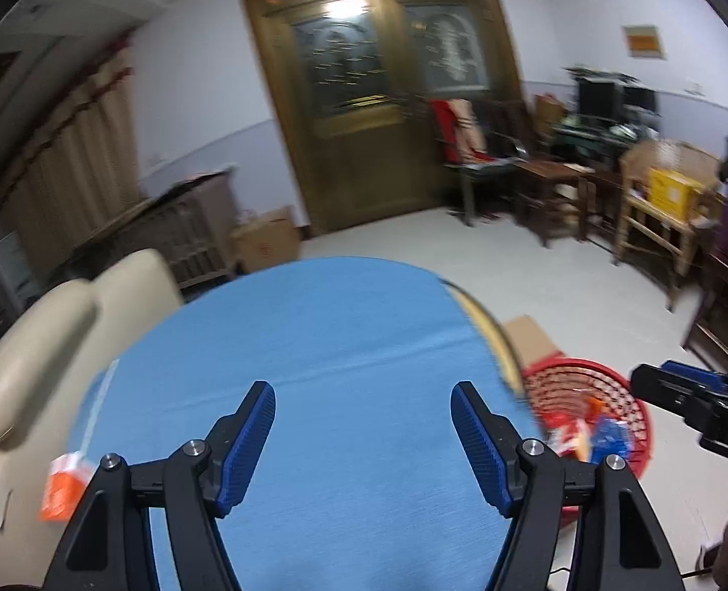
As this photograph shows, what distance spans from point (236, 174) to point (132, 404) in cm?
240.2

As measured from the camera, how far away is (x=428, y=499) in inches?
9.96

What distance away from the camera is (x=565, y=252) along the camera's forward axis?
1.670 m

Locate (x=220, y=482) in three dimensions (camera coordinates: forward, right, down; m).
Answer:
(0.061, -0.036, 0.047)

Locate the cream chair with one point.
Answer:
[34, 343]

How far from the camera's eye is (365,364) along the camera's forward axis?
17.33 inches

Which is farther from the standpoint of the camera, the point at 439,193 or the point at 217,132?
the point at 439,193

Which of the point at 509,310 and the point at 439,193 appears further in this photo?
the point at 439,193

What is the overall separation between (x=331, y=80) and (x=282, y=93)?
16.73 inches

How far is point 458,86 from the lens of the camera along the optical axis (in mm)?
2197

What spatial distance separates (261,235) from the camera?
88.20 inches

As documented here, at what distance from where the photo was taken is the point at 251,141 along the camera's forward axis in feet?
7.442

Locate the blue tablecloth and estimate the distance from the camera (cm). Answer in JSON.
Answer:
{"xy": [340, 363], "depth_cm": 45.4}

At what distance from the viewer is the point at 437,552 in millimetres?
203

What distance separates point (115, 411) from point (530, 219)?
8.622 feet

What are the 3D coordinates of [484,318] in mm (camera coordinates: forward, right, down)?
(461, 189, 35)

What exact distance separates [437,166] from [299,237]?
1417 millimetres

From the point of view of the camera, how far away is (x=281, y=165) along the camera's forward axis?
2.414 meters

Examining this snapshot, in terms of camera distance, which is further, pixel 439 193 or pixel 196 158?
pixel 439 193
